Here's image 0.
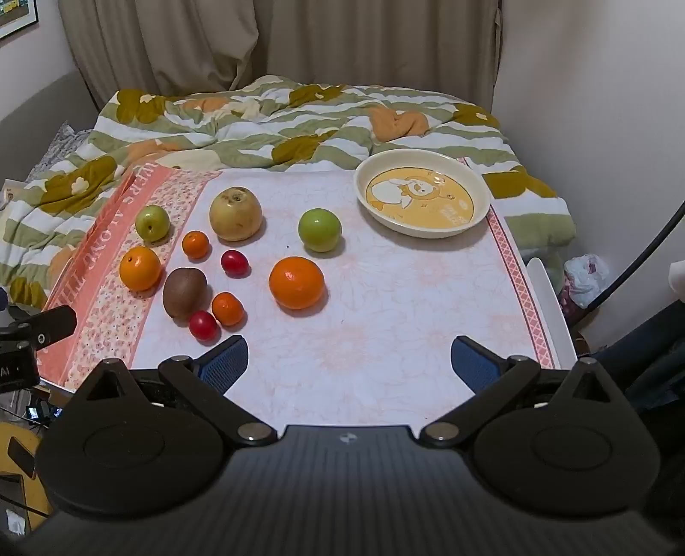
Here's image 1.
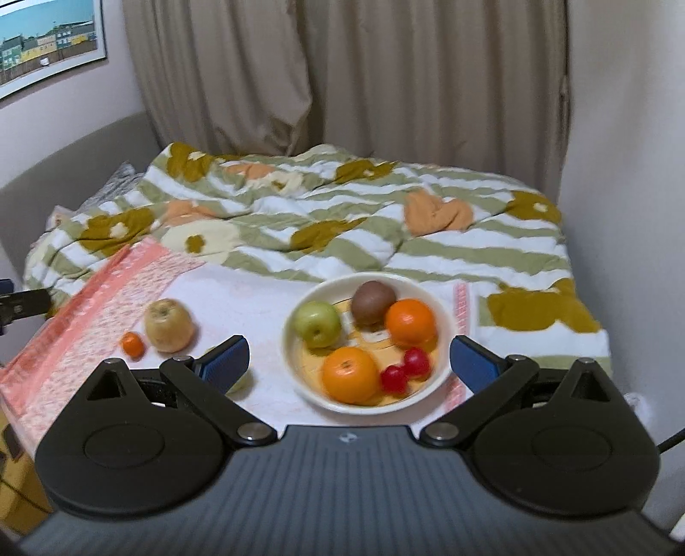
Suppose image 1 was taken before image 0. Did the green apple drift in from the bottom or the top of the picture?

The bottom.

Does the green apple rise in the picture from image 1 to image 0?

Yes.

